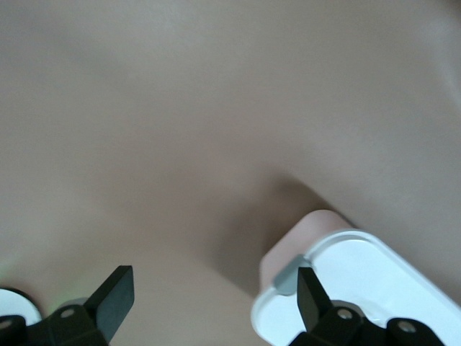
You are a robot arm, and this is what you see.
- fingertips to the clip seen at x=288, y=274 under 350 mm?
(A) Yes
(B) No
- (A)
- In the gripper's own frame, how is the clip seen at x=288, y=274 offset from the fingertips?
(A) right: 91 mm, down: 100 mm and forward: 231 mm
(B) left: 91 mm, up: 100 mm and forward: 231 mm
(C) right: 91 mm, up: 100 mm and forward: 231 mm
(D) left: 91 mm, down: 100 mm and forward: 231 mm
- (A)
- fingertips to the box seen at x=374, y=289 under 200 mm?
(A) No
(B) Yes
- (A)
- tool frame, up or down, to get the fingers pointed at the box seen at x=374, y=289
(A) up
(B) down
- (B)
